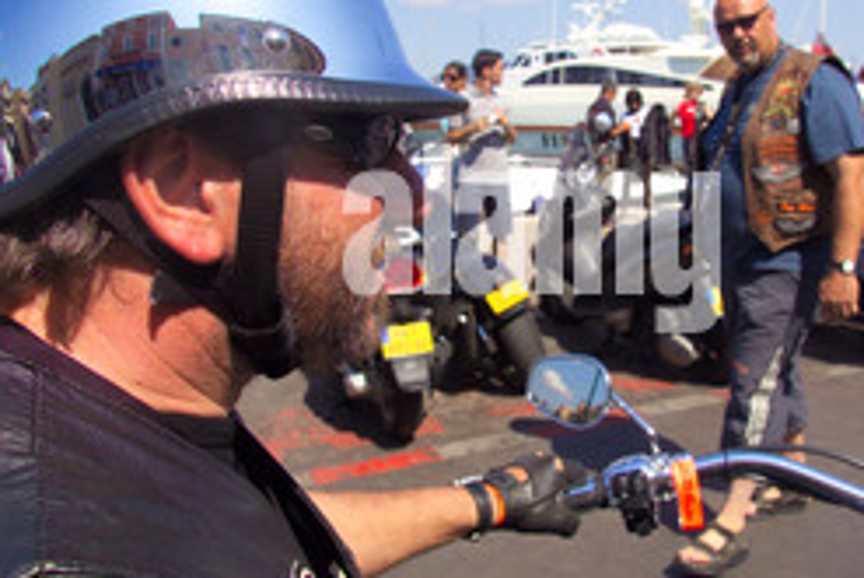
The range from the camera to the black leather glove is 1.02 m.
